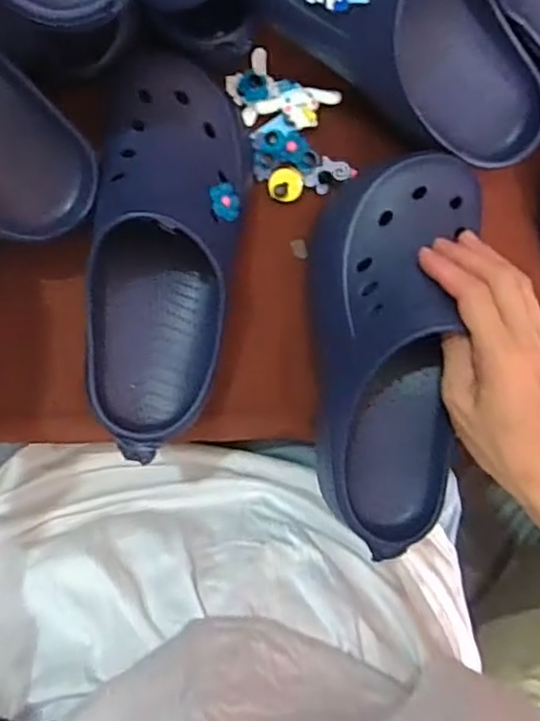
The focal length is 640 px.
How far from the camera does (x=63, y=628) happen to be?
1.497 ft

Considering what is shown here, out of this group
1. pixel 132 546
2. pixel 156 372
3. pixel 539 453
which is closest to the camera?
pixel 539 453

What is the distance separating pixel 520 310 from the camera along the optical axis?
0.383 metres

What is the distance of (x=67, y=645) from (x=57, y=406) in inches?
6.14

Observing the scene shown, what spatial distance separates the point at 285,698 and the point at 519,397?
199 mm

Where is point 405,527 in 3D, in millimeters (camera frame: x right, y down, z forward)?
(86, 104, 449)

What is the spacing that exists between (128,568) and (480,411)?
26.1 cm

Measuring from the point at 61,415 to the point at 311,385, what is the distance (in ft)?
0.584

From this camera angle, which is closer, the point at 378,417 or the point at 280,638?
the point at 280,638

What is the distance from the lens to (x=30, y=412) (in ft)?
1.432

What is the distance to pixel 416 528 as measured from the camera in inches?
17.65

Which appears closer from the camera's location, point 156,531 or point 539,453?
point 539,453

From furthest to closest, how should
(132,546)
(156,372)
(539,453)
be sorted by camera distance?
(132,546)
(156,372)
(539,453)

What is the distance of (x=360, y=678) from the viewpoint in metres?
0.416

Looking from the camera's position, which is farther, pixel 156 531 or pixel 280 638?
pixel 156 531

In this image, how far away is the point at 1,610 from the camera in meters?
0.504

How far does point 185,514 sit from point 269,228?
0.757 feet

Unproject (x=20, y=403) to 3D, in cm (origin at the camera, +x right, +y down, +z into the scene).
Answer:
(-17.3, 2.7, 43.6)

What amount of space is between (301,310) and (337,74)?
0.575ft

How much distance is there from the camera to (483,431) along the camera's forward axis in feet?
1.287

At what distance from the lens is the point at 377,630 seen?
47.6cm

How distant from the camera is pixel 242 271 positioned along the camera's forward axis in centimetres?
46.8

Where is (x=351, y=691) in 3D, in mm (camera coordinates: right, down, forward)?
(43, 180, 397)
